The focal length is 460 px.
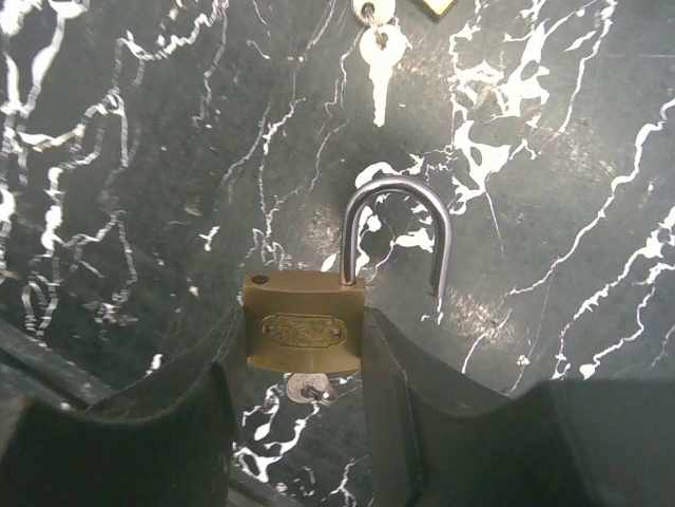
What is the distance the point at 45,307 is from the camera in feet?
0.94

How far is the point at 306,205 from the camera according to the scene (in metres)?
0.24

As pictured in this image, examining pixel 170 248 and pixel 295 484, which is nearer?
pixel 170 248

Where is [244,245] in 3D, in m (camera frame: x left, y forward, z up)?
(0.052, 0.254, 0.004)

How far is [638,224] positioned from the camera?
0.22 meters

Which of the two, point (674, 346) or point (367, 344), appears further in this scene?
point (674, 346)

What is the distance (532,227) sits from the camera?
0.23 meters

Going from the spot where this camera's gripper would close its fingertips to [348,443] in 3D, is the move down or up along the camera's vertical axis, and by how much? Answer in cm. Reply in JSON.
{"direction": "down", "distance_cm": 9.5}

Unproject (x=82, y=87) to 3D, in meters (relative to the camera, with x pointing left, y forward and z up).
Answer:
(0.140, 0.243, 0.091)

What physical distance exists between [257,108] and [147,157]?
70mm

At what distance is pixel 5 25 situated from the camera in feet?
0.79

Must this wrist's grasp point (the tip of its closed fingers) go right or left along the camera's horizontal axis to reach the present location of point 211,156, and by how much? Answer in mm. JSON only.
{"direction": "left", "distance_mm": 58}

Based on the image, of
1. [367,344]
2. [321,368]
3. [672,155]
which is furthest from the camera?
[672,155]

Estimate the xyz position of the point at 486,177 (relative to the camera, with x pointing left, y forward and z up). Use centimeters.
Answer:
(-7.2, 22.6, 3.6)

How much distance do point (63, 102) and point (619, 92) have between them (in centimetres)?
28.1

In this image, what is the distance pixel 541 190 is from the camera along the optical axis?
22.4 cm

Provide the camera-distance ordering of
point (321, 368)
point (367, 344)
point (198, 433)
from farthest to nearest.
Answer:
point (321, 368)
point (367, 344)
point (198, 433)

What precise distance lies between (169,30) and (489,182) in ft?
0.58

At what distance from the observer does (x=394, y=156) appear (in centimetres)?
22.9

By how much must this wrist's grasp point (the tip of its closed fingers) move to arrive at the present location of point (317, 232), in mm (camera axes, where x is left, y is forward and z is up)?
(1, 97, 32)

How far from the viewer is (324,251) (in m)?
0.25

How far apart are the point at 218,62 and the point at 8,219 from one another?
169mm

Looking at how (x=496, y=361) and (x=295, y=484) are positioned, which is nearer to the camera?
(x=496, y=361)

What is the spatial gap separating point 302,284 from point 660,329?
7.77 inches

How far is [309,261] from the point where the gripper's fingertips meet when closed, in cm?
10.3

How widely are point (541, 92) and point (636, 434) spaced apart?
21.1 cm

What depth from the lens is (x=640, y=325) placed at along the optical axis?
23.3cm
